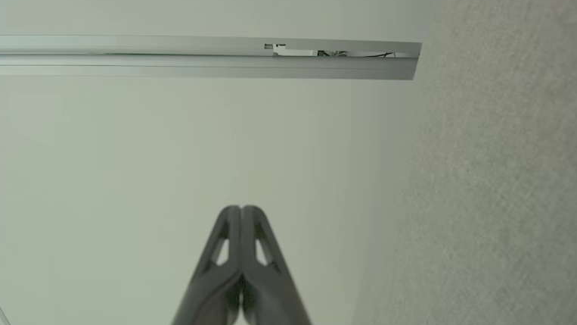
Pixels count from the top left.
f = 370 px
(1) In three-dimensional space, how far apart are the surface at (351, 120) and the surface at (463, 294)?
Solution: Best guess: 0.503 metres.
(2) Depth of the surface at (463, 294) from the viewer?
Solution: The surface at (463, 294) sits about 0.246 metres away.
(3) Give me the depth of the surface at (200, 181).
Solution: I'd say 0.776 metres.
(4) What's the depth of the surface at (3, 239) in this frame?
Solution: About 0.836 metres from the camera.
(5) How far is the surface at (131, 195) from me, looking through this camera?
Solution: I'd estimate 0.788 metres.
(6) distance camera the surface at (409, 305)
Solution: About 0.332 metres from the camera.
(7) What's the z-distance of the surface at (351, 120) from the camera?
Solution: 0.722 metres.
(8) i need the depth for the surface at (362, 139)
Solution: It's roughly 0.740 metres from the lens.
